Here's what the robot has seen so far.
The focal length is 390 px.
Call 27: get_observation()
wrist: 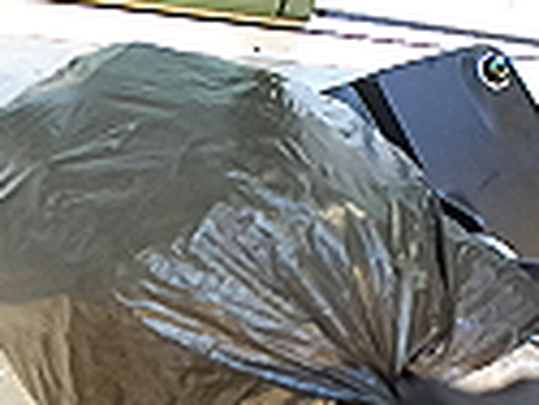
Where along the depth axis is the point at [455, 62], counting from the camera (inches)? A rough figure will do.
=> 22
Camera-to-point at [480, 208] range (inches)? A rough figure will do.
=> 20
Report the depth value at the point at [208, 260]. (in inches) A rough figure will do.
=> 5
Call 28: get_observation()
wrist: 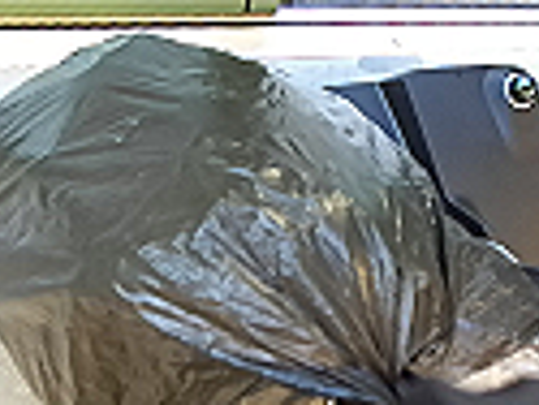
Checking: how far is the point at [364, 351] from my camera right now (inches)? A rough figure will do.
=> 5
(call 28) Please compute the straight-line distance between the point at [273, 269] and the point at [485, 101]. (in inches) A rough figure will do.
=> 22
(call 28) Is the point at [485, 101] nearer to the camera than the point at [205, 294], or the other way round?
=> point at [205, 294]
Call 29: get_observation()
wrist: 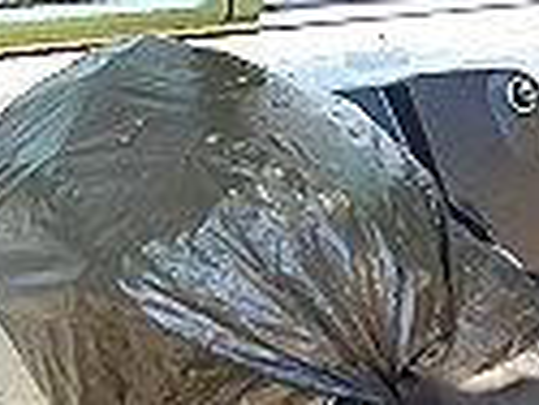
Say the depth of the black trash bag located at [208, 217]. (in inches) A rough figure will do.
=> 6
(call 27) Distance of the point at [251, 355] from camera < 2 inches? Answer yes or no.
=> No
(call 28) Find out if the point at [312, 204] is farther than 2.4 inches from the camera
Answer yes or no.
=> Yes
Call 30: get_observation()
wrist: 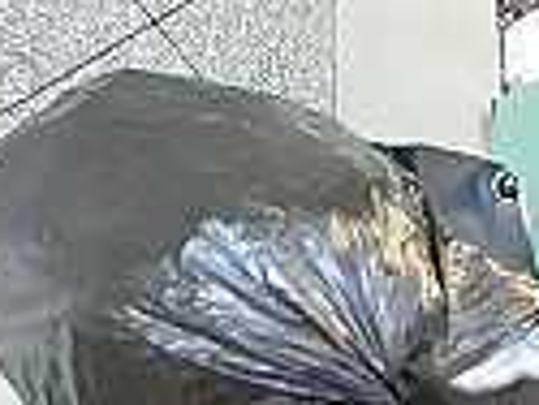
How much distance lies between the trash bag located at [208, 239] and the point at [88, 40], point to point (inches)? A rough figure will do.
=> 32
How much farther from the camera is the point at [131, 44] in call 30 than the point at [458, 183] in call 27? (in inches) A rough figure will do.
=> 12
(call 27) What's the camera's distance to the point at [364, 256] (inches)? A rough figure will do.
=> 5
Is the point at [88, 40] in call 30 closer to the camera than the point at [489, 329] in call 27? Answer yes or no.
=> No
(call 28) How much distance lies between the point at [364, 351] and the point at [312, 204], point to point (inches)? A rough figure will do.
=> 2
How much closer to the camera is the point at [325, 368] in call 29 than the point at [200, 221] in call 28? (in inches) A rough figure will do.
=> 1
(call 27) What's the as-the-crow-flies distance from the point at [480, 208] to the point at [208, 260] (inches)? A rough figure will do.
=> 19
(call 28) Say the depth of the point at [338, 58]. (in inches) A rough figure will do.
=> 33
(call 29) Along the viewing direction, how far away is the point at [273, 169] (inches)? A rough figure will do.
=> 6
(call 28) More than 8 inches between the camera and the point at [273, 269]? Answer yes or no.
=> No
